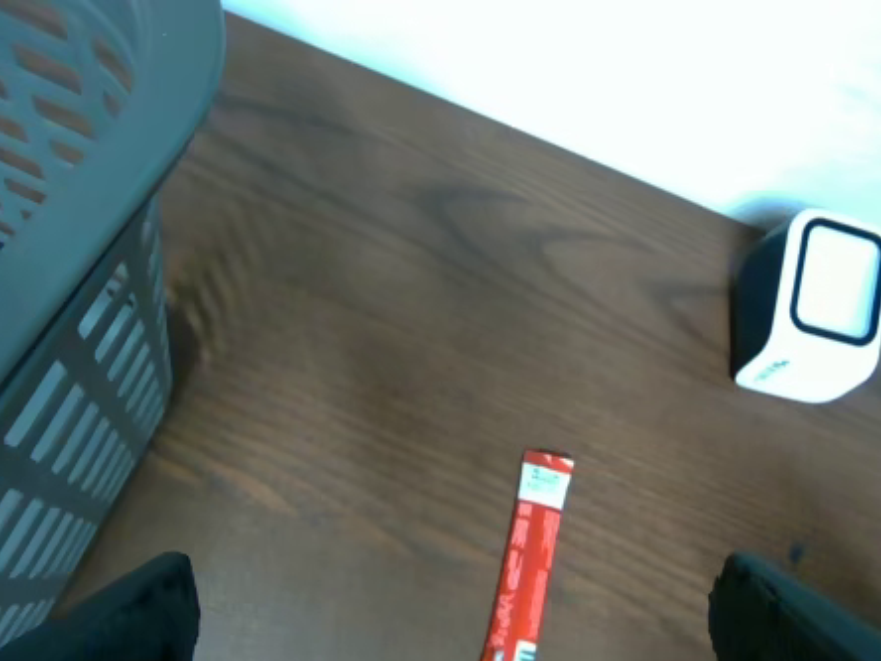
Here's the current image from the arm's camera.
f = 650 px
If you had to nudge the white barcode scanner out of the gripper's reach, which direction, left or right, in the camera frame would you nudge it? Right.
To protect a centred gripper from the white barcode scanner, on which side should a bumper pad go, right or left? Right.
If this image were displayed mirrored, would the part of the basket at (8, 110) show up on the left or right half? Right.
